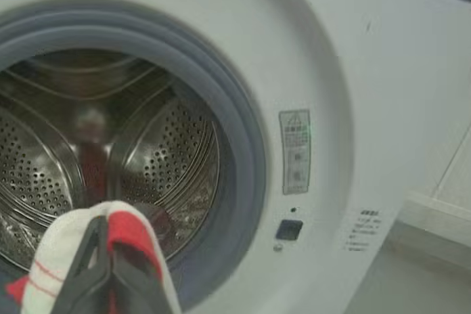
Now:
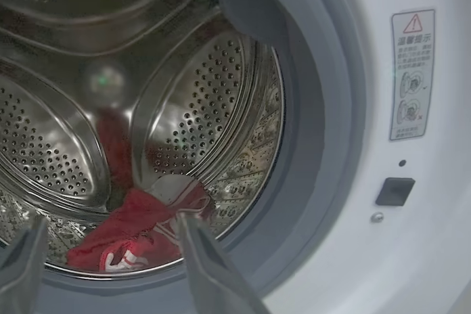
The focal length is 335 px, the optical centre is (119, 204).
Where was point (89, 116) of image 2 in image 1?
[73, 147]
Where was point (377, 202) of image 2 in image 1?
[277, 236]
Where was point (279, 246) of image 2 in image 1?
[208, 264]
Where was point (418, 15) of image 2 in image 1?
[297, 113]
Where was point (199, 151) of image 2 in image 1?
[166, 184]
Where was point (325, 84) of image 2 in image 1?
[235, 154]
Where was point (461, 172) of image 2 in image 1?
[332, 219]
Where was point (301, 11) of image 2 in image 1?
[219, 108]
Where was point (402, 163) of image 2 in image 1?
[293, 210]
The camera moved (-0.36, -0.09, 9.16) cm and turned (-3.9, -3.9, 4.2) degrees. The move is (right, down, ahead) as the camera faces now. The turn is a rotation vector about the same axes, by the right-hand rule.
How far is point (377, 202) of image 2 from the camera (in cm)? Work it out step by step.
In image 1: (277, 236)
Lens distortion: too large to triangulate
Depth by eye: about 24.8 cm
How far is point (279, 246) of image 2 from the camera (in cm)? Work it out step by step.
In image 1: (208, 264)
Lens distortion: small
Corrected for the turn = (208, 264) rotated by (3.9, 3.9, -4.2) degrees = (235, 234)
Shift in x = 235 - 279 = -44 px
Pixels from centre = 235 - 119 = 116 px
Depth = (focal length * move right - pixels from centre * move ahead) / shift = (335 * (-0.36) - 116 * 9.16) / (-44) = (-120.6 - 1062.56) / (-44) = -1183.16 / (-44) = 26.9 cm
